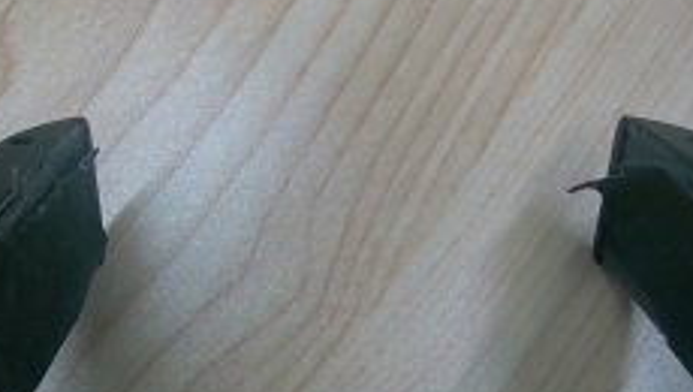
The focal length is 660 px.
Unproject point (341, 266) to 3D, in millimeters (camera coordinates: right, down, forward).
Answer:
(-1, 11, 104)

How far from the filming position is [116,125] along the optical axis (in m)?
0.111

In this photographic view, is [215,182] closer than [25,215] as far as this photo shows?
No

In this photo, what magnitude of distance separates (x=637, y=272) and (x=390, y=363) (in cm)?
3.7

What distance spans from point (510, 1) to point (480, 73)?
0.060ft

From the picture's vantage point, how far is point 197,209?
0.349 ft

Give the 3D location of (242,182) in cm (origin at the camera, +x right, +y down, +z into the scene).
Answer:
(-1.8, -0.2, 10.9)

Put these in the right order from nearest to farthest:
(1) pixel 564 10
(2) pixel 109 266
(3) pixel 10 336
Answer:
(3) pixel 10 336
(2) pixel 109 266
(1) pixel 564 10

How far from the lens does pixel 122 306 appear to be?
100mm

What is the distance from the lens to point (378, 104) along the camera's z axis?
11.6cm

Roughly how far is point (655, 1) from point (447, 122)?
0.051 m

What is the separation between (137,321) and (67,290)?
0.067ft

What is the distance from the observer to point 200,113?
4.45 inches

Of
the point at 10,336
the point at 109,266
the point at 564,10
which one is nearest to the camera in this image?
the point at 10,336

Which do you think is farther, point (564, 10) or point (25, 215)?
point (564, 10)

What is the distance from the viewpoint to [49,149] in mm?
79

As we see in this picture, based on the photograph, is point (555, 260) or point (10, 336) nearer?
point (10, 336)

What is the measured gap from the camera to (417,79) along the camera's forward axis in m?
0.119

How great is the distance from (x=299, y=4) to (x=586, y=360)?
0.259ft

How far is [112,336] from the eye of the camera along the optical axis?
0.321 feet

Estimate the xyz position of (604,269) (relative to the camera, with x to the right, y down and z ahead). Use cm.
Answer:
(4.1, 1.2, 10.7)

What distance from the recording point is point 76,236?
83 mm
